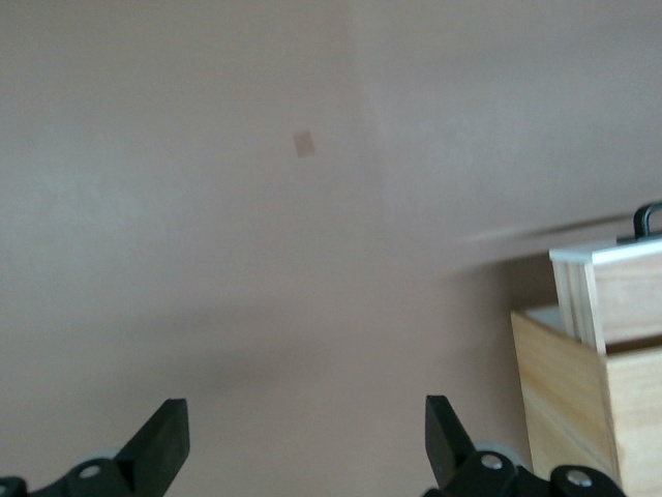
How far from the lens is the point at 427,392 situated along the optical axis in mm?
573

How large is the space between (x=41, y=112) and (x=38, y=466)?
50.7 centimetres

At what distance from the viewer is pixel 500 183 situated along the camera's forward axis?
54.6 centimetres

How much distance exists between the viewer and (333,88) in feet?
1.758

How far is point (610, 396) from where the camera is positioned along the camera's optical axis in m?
0.361

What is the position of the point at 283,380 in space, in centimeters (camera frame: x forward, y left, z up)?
(57.2, 7.2, -18.2)

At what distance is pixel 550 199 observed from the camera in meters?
0.548

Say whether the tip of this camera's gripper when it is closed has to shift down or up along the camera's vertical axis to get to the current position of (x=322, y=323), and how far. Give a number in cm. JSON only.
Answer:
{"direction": "down", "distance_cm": 3.7}

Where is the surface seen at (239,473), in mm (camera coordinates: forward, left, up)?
(584, 139, -324)

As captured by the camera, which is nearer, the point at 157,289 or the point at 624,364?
the point at 624,364

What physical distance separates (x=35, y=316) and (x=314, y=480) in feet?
1.529

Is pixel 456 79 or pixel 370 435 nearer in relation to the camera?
pixel 456 79

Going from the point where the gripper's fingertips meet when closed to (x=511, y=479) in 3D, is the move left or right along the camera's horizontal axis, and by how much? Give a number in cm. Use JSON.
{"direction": "right", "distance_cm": 5.3}

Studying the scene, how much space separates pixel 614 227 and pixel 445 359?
0.298 meters

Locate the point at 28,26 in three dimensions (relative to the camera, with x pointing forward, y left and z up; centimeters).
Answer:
(52.9, 40.5, 30.0)

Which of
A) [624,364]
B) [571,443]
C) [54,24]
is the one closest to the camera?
[624,364]

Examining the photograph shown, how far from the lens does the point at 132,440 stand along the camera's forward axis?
119 millimetres

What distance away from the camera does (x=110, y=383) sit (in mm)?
573

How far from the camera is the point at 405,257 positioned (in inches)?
21.88

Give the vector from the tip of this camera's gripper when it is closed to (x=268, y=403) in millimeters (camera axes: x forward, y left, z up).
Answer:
(411, 84, -154)

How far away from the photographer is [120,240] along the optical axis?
55.5cm

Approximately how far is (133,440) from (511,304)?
0.540m

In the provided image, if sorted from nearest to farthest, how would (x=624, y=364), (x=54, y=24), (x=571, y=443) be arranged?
(x=624, y=364) → (x=571, y=443) → (x=54, y=24)

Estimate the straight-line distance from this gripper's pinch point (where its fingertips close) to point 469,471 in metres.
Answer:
0.078

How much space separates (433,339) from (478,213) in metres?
0.185

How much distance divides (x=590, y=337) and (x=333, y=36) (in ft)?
1.543
